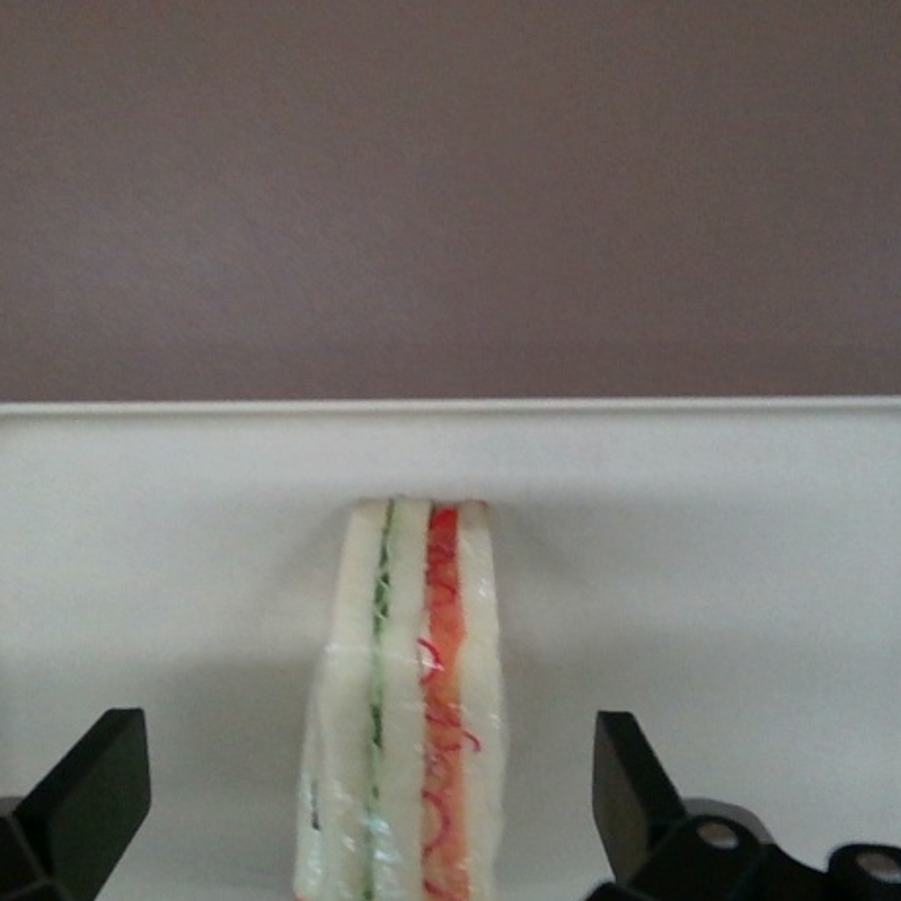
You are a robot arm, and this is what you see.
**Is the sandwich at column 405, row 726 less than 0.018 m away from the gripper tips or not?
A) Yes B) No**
B)

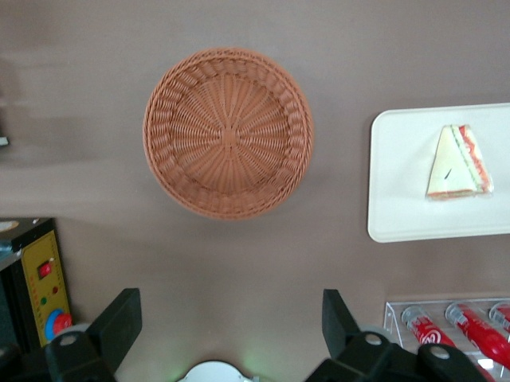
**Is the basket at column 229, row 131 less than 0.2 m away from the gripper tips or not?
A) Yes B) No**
B)

